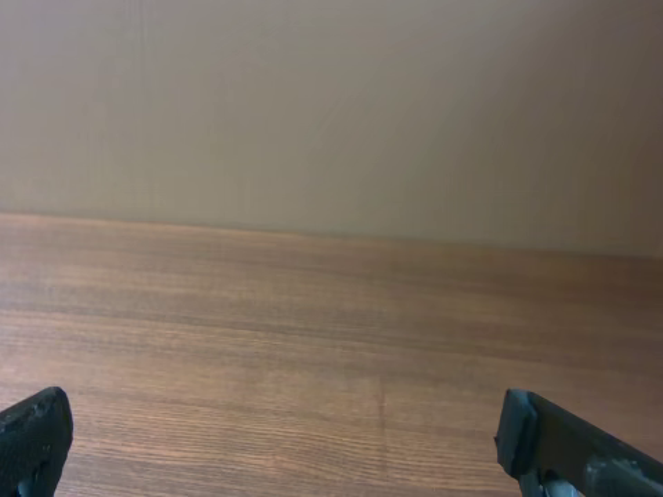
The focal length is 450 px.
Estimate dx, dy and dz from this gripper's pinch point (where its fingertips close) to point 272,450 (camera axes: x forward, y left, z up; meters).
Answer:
(0.208, 0.032, -0.103)

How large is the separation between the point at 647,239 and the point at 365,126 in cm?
42.2

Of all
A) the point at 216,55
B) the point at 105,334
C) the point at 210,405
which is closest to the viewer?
the point at 210,405

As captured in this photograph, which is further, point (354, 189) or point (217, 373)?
point (354, 189)

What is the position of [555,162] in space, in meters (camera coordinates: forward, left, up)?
(0.601, -0.288, 0.112)

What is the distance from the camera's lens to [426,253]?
61.0 cm

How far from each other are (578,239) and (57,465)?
690 millimetres

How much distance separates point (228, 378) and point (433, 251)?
352 mm

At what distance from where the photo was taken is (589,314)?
1.666ft

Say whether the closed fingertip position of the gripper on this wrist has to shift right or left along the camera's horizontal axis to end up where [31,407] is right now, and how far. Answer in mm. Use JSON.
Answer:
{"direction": "left", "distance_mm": 46}

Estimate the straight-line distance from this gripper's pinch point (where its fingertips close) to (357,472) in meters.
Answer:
0.23

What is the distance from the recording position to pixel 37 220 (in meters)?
0.59

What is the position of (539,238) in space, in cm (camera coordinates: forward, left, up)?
(64.6, -28.7, 1.5)

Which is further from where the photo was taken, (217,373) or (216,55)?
(216,55)

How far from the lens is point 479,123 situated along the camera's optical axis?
22.75 inches

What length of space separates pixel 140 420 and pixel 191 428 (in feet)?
0.13

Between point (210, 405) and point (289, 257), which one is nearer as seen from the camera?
point (210, 405)

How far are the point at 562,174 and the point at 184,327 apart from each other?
0.51m

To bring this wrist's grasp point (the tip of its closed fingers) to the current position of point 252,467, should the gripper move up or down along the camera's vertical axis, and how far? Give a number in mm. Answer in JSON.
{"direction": "down", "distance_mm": 109}

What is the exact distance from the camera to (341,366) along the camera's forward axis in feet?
1.27

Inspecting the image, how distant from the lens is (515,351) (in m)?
0.43

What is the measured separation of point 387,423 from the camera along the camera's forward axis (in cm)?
33.8

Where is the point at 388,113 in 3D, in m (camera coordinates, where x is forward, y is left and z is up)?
(0.570, -0.071, 0.169)

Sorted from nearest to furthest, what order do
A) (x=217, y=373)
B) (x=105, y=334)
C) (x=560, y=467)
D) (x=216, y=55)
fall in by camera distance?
(x=560, y=467)
(x=217, y=373)
(x=105, y=334)
(x=216, y=55)

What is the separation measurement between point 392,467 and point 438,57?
0.45 m

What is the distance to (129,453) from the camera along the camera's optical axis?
286mm

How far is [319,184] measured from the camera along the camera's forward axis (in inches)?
23.91
